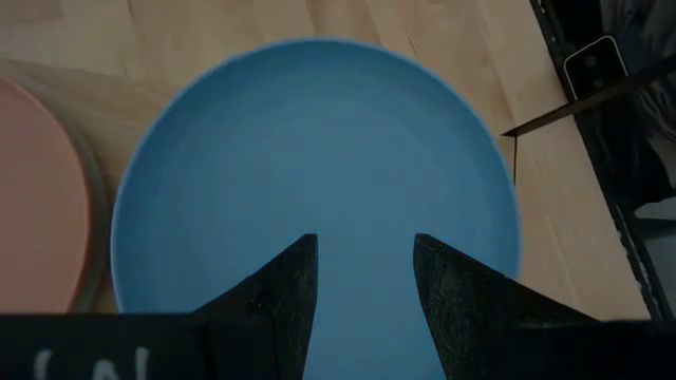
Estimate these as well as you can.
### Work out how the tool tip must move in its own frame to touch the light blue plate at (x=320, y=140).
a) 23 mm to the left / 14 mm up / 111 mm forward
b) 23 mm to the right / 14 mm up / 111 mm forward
a) 23 mm to the left / 14 mm up / 111 mm forward

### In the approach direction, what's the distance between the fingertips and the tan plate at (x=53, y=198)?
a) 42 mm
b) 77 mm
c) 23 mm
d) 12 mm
b) 77 mm

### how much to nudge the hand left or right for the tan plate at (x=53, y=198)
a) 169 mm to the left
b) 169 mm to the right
a) 169 mm to the left

